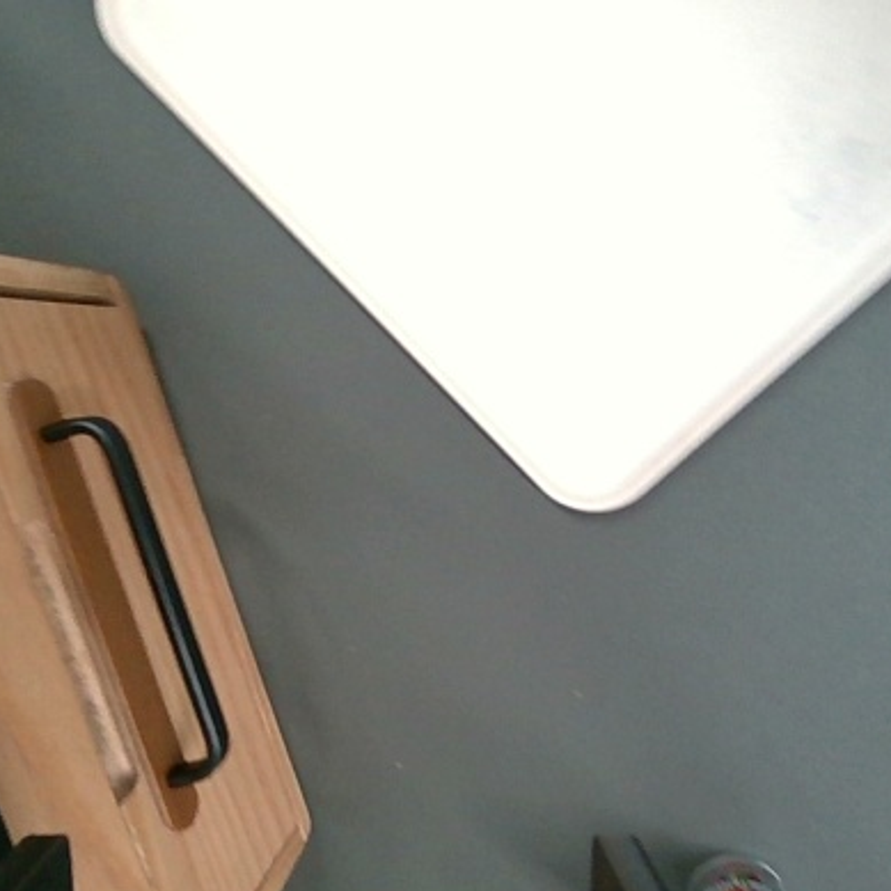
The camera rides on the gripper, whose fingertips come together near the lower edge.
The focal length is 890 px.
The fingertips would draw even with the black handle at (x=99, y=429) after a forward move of 23.1cm.
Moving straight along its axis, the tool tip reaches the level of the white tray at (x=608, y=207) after 30.1cm.
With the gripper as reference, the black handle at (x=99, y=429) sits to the left.
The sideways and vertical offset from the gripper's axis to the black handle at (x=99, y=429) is 10.9cm to the left and 7.6cm up.
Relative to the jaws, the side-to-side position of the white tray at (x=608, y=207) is 12.1cm to the right.
